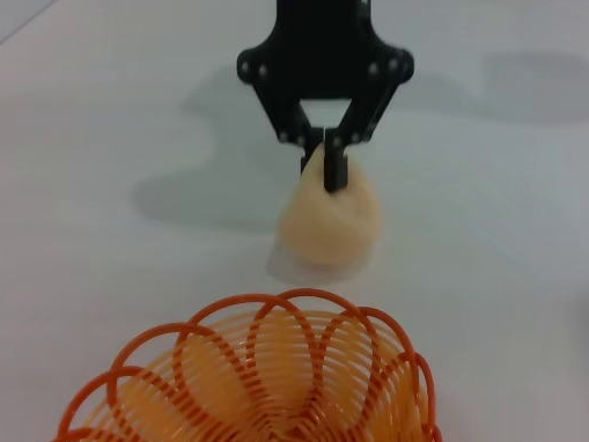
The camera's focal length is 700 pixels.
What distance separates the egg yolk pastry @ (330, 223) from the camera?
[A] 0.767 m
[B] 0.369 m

B

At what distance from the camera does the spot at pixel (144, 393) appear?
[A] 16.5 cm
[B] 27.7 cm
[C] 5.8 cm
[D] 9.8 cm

B

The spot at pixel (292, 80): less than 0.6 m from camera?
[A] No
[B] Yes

B

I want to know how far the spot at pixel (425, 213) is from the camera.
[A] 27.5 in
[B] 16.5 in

B

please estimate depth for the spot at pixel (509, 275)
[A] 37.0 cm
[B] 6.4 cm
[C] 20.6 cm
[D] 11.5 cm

A

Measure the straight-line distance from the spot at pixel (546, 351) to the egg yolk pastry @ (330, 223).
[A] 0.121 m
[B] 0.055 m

A

